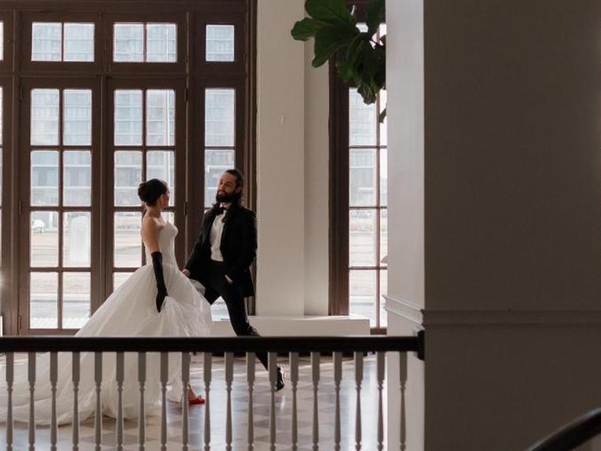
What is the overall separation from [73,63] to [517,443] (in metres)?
6.29

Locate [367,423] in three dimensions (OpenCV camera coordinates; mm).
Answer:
(399, 1194, 7439)

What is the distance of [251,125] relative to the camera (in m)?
10.6

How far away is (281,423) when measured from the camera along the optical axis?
733cm

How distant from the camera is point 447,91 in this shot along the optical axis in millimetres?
5380

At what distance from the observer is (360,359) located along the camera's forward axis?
5.47 m

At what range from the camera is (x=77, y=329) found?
10.6 meters

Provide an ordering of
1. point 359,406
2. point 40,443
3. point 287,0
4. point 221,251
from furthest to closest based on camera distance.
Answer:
point 287,0 > point 221,251 > point 40,443 > point 359,406

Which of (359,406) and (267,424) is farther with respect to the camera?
(267,424)

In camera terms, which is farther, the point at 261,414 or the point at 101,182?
the point at 101,182

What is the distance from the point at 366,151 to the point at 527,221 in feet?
17.9

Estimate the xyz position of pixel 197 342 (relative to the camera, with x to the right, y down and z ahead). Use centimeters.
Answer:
(-45, 51, 531)

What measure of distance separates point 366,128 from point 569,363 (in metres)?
5.59

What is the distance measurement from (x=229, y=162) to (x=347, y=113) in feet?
3.76

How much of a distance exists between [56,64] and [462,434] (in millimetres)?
6243

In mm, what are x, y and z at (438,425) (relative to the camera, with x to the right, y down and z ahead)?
(598, 871, 5424)

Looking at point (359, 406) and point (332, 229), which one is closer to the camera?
point (359, 406)

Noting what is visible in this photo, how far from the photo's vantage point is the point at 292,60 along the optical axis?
10514mm

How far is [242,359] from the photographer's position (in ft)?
32.2

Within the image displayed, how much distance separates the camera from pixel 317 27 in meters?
6.84

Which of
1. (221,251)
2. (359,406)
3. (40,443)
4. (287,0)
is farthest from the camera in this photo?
(287,0)

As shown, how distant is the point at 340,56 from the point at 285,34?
3.64 metres

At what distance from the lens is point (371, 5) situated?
6.72m
